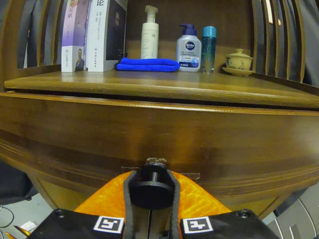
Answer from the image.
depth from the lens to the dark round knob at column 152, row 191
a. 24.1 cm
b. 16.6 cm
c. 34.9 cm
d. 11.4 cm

d. 11.4 cm

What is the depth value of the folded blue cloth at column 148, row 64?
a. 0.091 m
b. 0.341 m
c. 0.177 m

b. 0.341 m

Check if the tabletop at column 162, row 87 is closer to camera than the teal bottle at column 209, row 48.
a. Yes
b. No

a. Yes

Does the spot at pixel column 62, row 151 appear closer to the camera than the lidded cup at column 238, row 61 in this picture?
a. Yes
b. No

a. Yes

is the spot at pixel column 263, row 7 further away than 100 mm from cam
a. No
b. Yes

b. Yes

